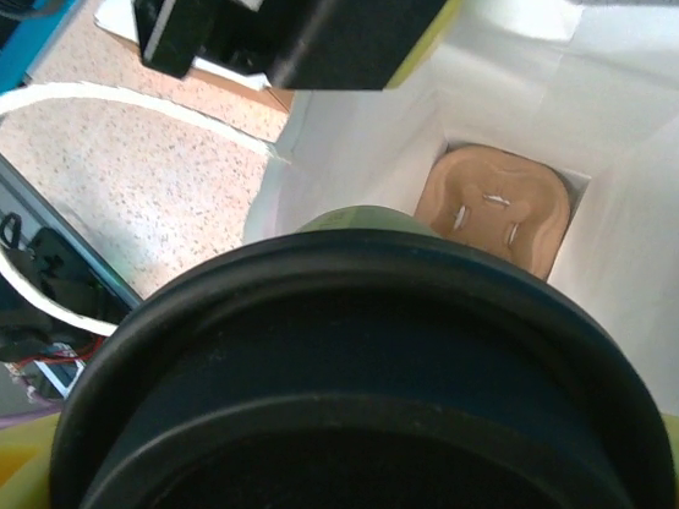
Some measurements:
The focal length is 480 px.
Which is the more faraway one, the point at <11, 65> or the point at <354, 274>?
point at <11, 65>
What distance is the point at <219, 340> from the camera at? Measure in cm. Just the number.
6.9
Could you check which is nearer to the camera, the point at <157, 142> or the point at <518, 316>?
point at <518, 316>
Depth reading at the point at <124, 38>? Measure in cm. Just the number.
45.5
